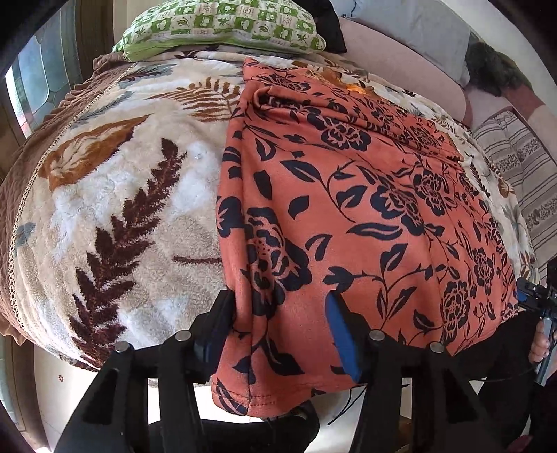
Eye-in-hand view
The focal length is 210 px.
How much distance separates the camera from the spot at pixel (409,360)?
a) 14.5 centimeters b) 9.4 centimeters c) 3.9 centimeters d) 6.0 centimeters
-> d) 6.0 centimeters
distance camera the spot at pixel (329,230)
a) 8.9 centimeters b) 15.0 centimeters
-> b) 15.0 centimeters
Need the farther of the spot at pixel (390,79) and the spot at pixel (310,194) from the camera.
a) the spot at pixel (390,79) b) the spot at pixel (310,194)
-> a) the spot at pixel (390,79)
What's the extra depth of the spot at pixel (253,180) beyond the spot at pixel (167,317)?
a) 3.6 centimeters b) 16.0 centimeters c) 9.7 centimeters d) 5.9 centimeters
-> a) 3.6 centimeters
